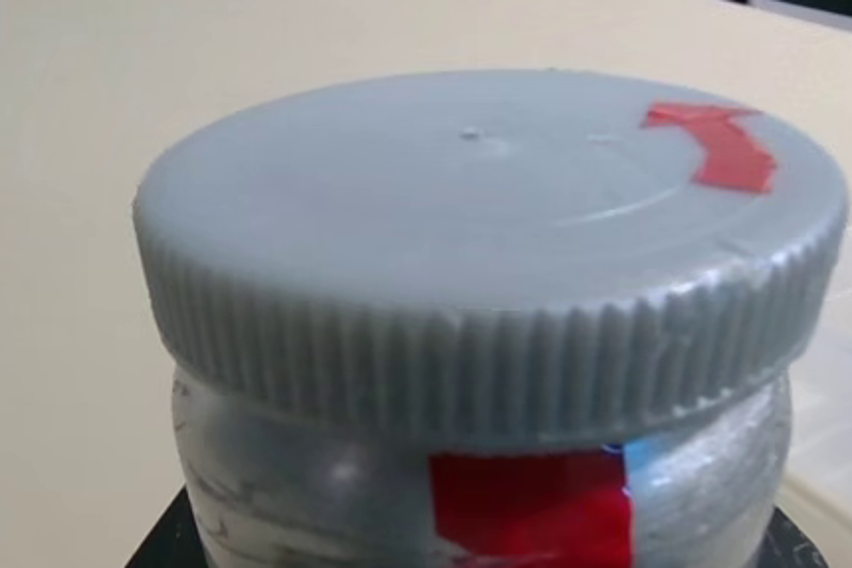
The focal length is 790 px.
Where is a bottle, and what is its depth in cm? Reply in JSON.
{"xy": [484, 317], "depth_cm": 5.1}
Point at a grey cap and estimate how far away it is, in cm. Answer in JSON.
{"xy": [484, 262], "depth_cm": 5.5}
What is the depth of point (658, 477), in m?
0.061
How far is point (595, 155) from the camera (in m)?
0.070
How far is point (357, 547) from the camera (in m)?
0.062
